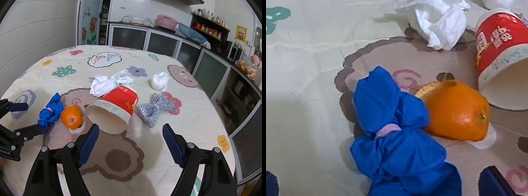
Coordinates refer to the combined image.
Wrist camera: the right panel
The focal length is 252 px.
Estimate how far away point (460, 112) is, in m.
0.15
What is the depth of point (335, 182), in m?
0.14
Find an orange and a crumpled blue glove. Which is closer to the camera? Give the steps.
Orange: at (458, 112), depth: about 15.5 cm
Crumpled blue glove: at (403, 155), depth: about 12.6 cm
Depths: 12.6 < 15.5
Answer: crumpled blue glove
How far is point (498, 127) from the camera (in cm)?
17.5
